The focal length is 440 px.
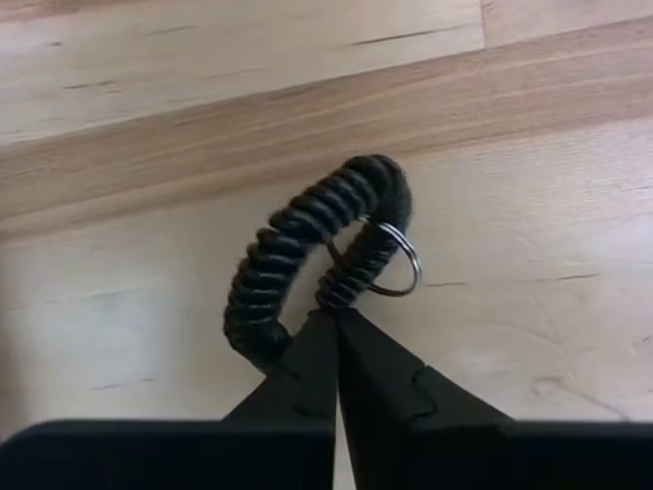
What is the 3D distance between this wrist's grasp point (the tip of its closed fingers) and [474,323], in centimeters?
3.4

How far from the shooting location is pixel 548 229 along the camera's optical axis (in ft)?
0.355

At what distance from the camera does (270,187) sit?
0.110 meters

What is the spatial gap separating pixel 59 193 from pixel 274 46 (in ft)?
0.224

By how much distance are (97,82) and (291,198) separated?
5.8cm

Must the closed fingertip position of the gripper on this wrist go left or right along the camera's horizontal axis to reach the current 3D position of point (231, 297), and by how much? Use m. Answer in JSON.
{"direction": "left", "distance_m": 0.024}

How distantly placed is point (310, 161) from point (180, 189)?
3.4 cm

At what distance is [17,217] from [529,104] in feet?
0.439

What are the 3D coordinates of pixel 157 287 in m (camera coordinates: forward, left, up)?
(0.114, 0.045, -0.011)

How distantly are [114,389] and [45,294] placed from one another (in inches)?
1.29

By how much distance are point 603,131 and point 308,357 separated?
0.085 m

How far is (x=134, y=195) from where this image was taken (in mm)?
112

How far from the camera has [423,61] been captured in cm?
10.5

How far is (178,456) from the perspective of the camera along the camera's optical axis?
0.034 m

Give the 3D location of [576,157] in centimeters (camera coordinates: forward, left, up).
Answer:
(10.6, -5.8, 2.0)

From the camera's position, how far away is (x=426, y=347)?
0.369 ft

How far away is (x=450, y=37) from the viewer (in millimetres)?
104

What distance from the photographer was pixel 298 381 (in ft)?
0.225

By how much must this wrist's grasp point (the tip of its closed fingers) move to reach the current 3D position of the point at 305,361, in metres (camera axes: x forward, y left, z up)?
(-0.034, 0.006, 0.000)

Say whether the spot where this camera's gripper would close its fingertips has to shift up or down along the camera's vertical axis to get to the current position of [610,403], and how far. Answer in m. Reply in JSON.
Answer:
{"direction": "down", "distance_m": 0.019}

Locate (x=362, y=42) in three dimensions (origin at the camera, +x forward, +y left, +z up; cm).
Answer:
(10.5, -0.8, 4.8)

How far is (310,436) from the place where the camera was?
0.114 feet
